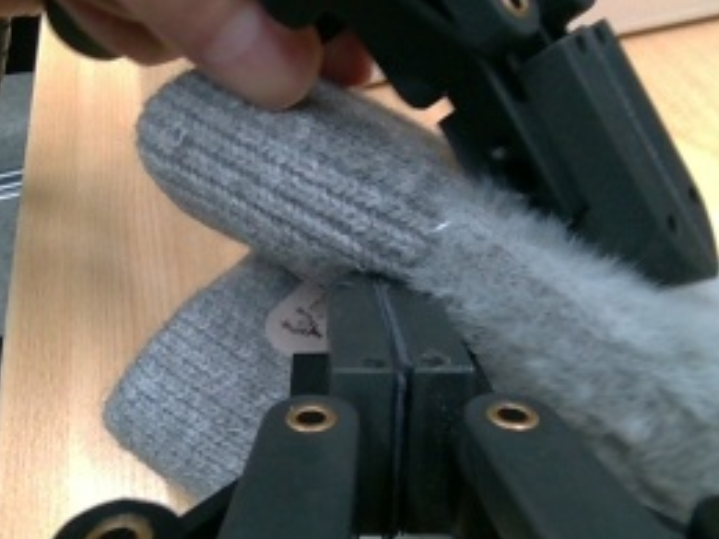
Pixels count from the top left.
* **the knit cuff located at (294, 181) depth estimate:** 11.0 cm
* **the spot at pixel (6, 194) depth estimate:** 115.2 cm
* **the spot at pixel (396, 169) depth estimate:** 10.8 cm
* **the spot at pixel (120, 330) depth estimate:** 18.3 cm
* **the spot at pixel (629, 147) depth estimate:** 8.4 cm
* **the spot at pixel (388, 183) depth estimate:** 10.8 cm
